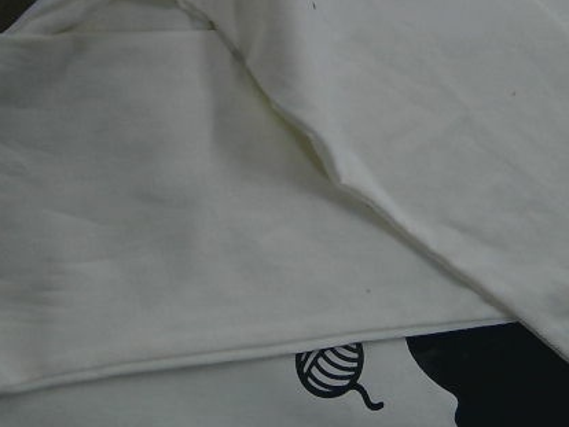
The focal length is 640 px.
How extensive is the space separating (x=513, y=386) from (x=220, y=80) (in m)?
0.195

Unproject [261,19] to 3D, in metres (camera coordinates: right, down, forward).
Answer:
(-0.009, -0.077, 0.250)

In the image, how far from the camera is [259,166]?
0.250m

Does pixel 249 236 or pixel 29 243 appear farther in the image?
pixel 249 236

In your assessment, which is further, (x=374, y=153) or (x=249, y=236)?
(x=374, y=153)

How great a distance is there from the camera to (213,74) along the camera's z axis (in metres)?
0.242

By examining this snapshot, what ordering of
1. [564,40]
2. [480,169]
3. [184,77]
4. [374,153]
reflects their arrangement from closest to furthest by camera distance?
[184,77] < [374,153] < [480,169] < [564,40]

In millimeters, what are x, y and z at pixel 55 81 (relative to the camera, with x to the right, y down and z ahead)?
(-79, -46, 218)

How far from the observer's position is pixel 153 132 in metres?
0.233

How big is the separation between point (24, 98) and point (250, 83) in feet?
0.272

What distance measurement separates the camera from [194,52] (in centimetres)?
23.9

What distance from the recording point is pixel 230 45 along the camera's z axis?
246mm

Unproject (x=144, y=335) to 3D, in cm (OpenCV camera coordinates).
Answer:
(-5.0, 4.4, 23.3)

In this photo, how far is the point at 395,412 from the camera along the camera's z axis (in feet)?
0.903

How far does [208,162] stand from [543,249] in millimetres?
169

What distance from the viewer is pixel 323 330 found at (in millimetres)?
262

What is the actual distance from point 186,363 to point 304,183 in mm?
83

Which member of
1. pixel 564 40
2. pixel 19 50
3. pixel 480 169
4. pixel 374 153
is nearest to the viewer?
pixel 19 50

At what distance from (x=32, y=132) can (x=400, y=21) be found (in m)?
0.160

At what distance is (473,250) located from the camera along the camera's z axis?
11.42 inches

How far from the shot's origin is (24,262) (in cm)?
21.6

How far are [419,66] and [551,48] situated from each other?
0.082m

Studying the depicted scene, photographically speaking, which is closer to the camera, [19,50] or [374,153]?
[19,50]
